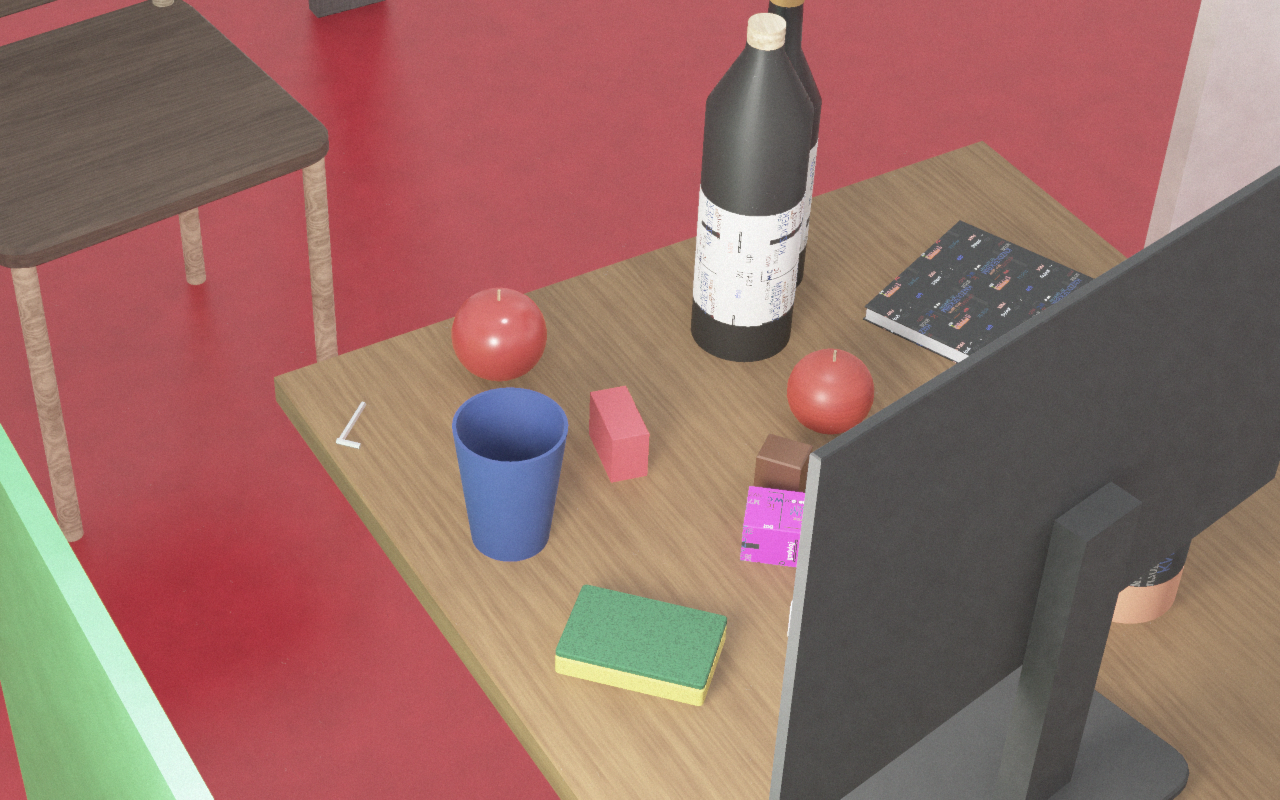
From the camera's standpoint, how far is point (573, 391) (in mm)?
1858

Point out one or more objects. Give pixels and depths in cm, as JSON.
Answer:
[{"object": "block", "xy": [782, 464], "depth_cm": 172.7}]

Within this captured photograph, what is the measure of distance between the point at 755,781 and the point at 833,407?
14.31 inches

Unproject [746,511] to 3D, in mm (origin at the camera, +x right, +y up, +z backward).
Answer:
(82, -86, -1699)

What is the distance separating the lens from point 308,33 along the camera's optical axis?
370.2 cm

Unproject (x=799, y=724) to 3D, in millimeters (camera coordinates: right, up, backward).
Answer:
(91, -186, -1256)

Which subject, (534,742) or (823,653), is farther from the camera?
(534,742)

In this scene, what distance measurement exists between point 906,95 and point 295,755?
1.658m

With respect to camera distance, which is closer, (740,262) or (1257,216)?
(1257,216)

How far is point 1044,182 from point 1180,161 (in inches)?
23.87

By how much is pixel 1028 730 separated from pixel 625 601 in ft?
1.083

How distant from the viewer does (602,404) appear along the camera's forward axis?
1775 millimetres

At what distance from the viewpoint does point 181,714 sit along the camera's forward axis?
8.401 feet

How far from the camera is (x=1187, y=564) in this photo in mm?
1727

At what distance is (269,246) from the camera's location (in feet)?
10.660

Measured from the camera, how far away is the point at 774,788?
128.9 cm

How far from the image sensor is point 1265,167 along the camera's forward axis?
294.3cm

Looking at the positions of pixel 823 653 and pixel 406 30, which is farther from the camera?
pixel 406 30
